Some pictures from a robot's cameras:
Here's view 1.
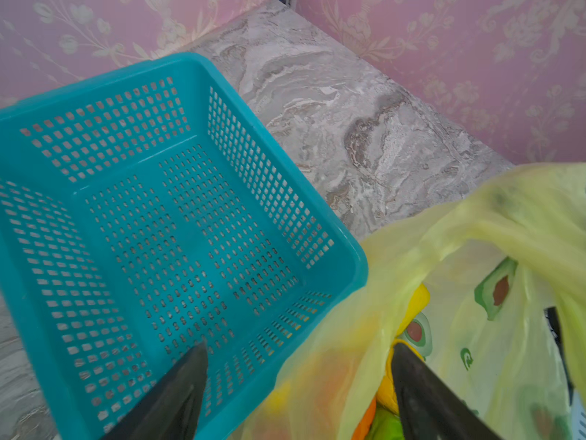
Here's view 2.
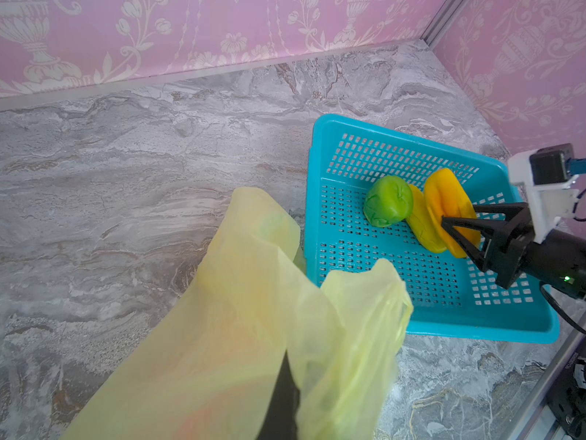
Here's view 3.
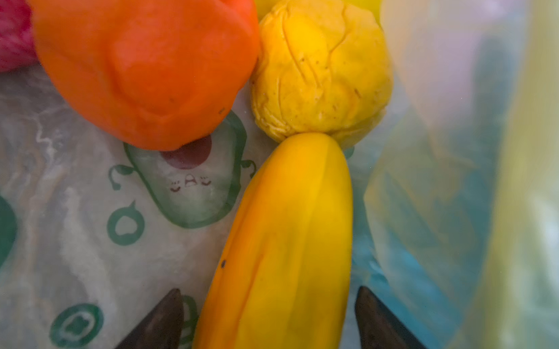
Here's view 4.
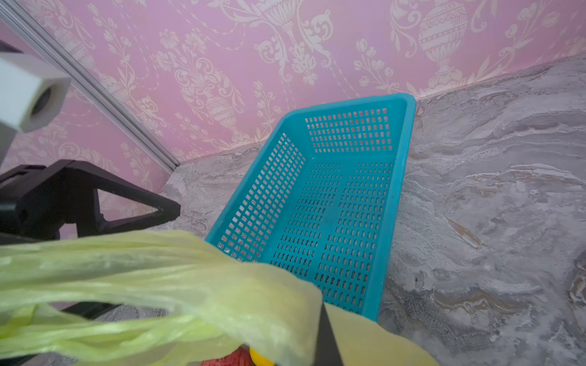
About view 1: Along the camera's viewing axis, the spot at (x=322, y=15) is 0.60 m out.
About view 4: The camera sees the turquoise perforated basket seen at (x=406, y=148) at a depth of 0.30 m.
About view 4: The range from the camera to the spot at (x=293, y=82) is 0.57 m.
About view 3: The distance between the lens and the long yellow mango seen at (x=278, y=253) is 0.07 m.
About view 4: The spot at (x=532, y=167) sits 0.31 m from the camera.
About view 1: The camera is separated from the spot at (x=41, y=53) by 0.33 m.
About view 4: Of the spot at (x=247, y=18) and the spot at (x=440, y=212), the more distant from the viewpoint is the spot at (x=247, y=18).
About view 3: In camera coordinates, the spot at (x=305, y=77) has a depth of 0.09 m.
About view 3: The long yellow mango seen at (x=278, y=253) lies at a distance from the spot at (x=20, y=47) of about 0.12 m.
